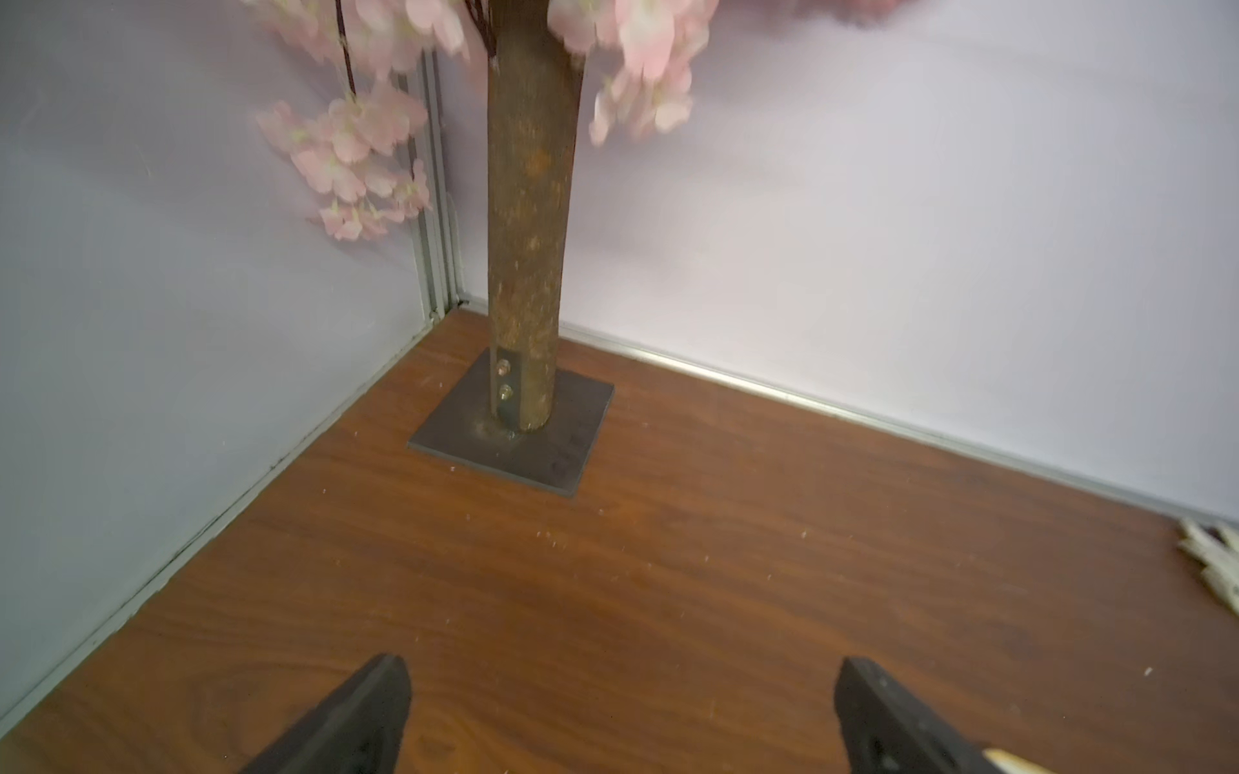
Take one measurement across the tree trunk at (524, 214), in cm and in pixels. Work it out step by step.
Real size ≈ 4.9 cm
Edges: (488, 214), (567, 216)
Apparent size = √((567 - 488)² + (216 - 214)²) = 79 px
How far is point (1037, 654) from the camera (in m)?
0.312
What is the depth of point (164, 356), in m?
0.279
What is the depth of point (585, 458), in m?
0.371
